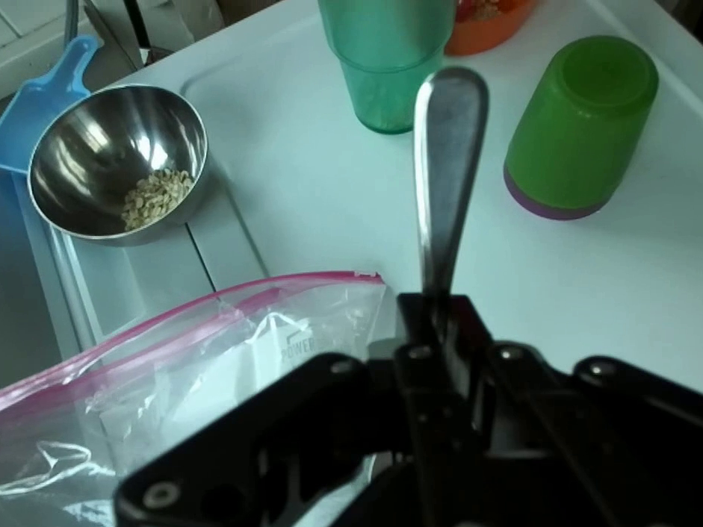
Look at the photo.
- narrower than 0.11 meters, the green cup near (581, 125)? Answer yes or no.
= Yes.
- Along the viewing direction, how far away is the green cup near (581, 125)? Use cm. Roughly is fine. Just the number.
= 30
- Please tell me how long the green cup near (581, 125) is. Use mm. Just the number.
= 115
